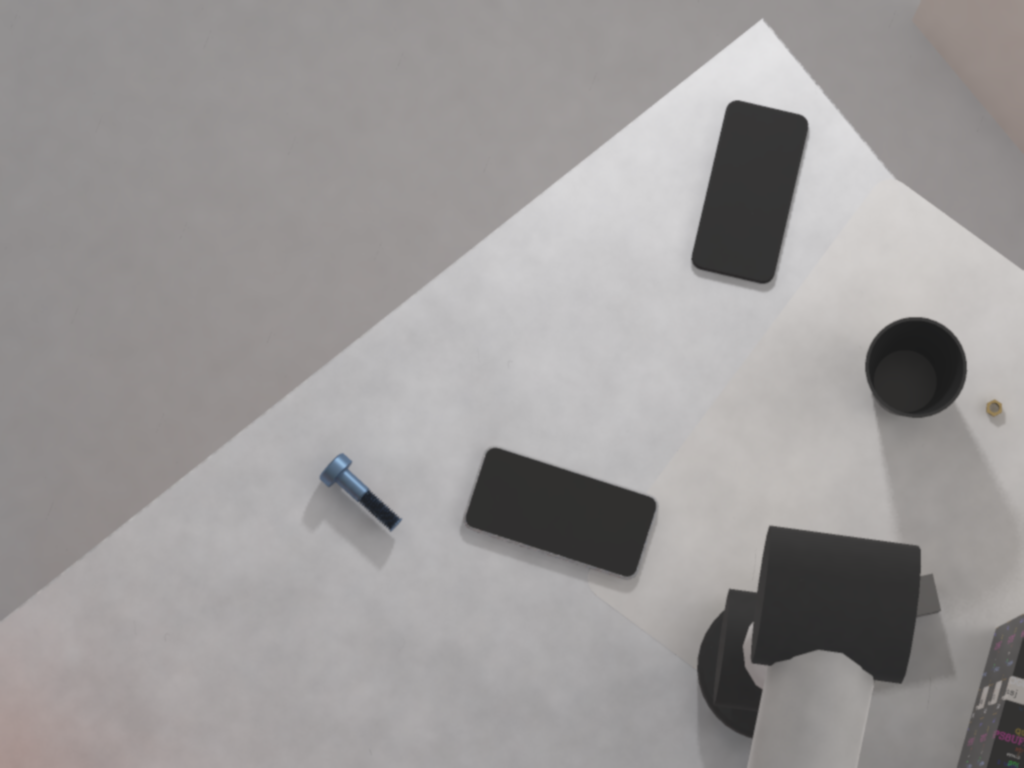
Check: point (635, 447) nearer than 800 cm to camera?
Answer:
yep
Check: the phone @ (560, 512) nearer than 250 cm to camera?
Answer:
nope
Check: point (569, 536) nearer than 600 cm to camera?
Answer:
yep
Check: the cup @ (915, 367) nearer than 690 cm to camera?
Answer:
yep
Check: point (933, 383) nearer than 490 cm to camera?
Answer:
yep
Check: point (726, 214) nearer than 240 cm to camera?
Answer:
nope
Let me know the depth of the bolt @ (358, 490). (in cm) Reply in plain English.
Answer:
Roughly 319 cm.
